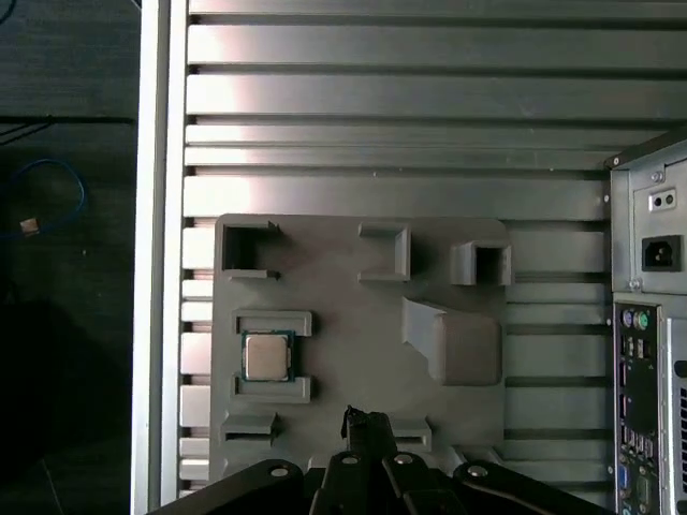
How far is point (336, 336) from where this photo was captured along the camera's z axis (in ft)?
1.029

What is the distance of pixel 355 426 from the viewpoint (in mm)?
152

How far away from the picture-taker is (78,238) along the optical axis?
1.167m

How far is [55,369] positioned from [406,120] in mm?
1243

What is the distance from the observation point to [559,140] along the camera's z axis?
0.325 metres

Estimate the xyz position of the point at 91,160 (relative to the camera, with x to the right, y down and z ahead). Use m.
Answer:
(-0.706, -0.287, 1.177)

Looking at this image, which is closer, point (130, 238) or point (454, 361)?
point (454, 361)

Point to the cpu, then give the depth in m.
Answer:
[266, 357], 0.299 m

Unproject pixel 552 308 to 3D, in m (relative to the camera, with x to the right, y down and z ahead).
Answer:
(0.159, 0.035, 0.321)

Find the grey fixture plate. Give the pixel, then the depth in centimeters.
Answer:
(354, 323), 31.4 centimeters

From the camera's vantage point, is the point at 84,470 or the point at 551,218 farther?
the point at 84,470

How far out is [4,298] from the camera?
1.107 meters

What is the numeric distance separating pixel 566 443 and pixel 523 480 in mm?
265

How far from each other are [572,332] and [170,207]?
322 millimetres

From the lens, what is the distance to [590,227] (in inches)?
12.81

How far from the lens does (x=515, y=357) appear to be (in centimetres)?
32.0

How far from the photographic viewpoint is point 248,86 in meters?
0.326

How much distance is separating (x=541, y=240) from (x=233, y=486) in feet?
0.970
